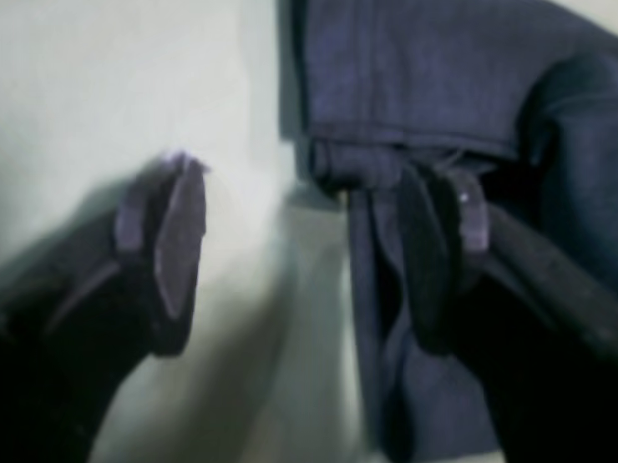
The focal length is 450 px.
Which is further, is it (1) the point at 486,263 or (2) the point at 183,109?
(2) the point at 183,109

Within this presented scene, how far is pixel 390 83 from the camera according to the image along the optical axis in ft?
0.43

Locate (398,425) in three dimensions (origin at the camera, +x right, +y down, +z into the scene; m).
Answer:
(0.028, 0.061, 0.143)

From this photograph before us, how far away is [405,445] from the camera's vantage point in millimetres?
144

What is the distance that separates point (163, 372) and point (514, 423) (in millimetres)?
86

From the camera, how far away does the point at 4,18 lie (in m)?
0.11

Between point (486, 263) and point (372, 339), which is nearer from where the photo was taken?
point (486, 263)

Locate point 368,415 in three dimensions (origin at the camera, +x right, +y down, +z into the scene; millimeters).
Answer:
(19, 58, 144)

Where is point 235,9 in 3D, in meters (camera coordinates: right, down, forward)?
(-0.022, -0.066, 0.132)

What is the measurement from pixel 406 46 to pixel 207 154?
67 mm

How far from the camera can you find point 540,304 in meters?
0.07

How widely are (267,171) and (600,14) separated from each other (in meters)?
0.18

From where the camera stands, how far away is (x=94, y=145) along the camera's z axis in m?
0.12

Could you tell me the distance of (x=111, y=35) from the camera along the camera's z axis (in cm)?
11.7

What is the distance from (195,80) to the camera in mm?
127

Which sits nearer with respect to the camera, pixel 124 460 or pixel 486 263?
pixel 486 263

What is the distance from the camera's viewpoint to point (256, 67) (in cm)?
13.4

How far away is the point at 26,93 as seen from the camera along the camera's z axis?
109mm

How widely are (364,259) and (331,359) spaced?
3.3cm

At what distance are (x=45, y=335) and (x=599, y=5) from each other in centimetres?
25.6
